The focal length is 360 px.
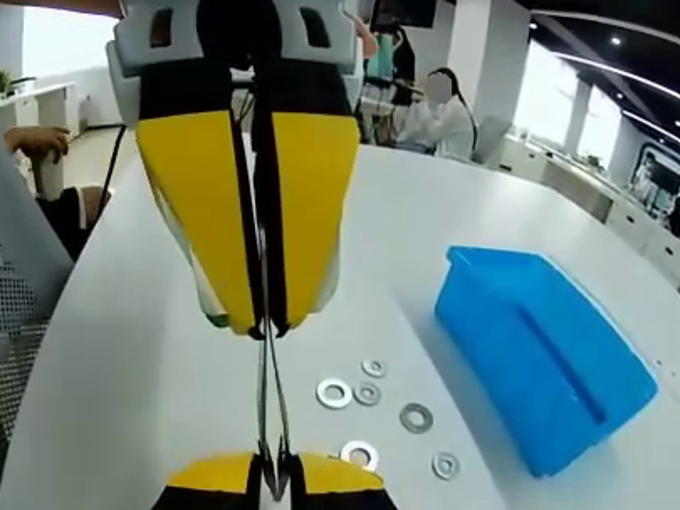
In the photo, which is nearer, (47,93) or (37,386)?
(37,386)

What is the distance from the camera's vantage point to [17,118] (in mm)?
1861

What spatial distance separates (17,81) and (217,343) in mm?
4412

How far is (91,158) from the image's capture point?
2.55 metres

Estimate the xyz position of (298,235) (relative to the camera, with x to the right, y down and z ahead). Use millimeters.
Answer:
(-8, -4, 69)

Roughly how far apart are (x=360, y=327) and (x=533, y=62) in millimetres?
5518

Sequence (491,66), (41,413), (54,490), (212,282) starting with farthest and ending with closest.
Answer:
(491,66) > (41,413) > (54,490) > (212,282)

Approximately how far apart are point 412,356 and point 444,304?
55 mm

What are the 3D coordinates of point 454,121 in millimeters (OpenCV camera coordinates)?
(738, -842, 2055)

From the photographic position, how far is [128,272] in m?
0.23

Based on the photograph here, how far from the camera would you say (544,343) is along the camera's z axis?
0.858 feet

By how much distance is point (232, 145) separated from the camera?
0.227ft

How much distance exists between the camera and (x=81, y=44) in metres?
2.82

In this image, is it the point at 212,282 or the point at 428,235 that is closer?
the point at 212,282

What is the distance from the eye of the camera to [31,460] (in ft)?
0.30

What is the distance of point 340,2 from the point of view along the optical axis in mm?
103

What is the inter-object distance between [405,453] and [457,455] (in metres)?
0.03
